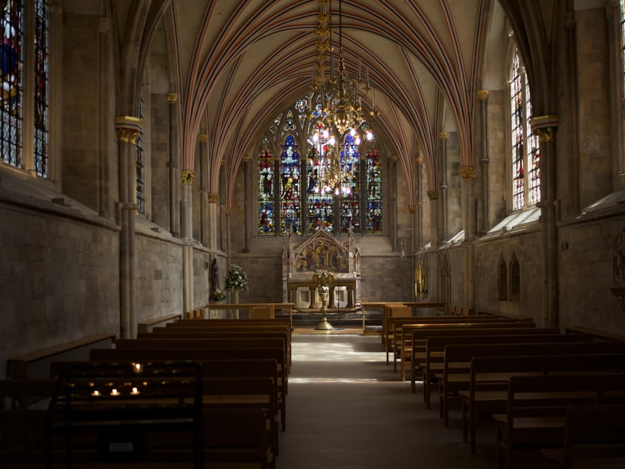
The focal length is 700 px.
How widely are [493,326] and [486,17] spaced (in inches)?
396

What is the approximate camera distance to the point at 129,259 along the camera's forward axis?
47.0 feet

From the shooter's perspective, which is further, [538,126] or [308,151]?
[308,151]

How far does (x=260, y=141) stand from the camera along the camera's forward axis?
3445 centimetres

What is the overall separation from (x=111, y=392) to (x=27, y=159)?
8949 mm

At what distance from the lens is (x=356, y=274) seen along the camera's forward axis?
31.4 m

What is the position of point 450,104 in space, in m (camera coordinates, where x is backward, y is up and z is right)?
(-21.37, 3.96, 4.22)

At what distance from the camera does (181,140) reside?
819 inches

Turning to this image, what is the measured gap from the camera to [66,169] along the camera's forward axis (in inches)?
523

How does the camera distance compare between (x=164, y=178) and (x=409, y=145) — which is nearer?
(x=164, y=178)

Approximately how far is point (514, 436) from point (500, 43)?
16.0 meters

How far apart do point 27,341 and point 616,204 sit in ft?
29.3

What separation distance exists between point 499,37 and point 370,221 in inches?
630

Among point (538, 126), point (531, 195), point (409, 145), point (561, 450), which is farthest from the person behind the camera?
point (409, 145)

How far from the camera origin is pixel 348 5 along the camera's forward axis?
922 inches

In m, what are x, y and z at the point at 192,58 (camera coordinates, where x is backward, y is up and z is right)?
(-20.35, 5.07, -3.44)

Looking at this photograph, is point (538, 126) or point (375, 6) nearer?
point (538, 126)

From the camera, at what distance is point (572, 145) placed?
13.2m

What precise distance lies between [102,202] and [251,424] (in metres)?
9.71

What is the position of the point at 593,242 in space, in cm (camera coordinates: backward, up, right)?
(-1203, -13, 482)

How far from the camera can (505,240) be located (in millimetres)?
17614

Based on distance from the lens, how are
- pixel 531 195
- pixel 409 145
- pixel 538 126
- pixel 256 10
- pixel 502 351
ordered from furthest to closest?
pixel 409 145 → pixel 256 10 → pixel 531 195 → pixel 538 126 → pixel 502 351

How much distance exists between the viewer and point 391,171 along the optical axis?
34.3 metres
